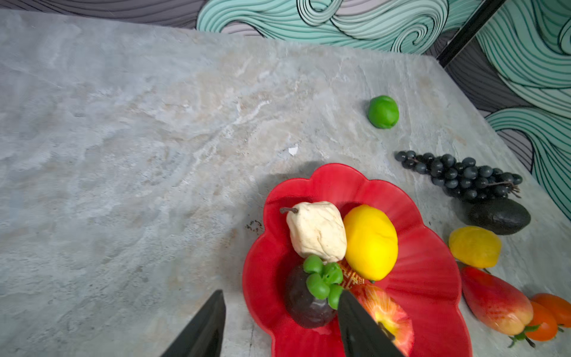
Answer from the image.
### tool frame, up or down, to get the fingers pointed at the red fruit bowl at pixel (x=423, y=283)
Down

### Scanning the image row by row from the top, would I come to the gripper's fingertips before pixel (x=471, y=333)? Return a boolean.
True

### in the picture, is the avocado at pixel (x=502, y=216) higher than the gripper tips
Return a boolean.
True

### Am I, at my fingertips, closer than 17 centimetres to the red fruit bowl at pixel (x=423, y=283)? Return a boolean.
False

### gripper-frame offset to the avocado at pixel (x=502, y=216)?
Right by 34.3 centimetres, down by 9.2 centimetres, forward by 18.8 centimetres

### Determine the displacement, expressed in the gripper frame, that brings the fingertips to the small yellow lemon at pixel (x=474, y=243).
Right by 27.2 centimetres, down by 10.6 centimetres, forward by 14.9 centimetres

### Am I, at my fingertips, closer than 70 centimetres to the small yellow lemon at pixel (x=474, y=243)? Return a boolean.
True

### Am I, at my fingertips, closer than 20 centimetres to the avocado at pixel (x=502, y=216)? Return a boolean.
False

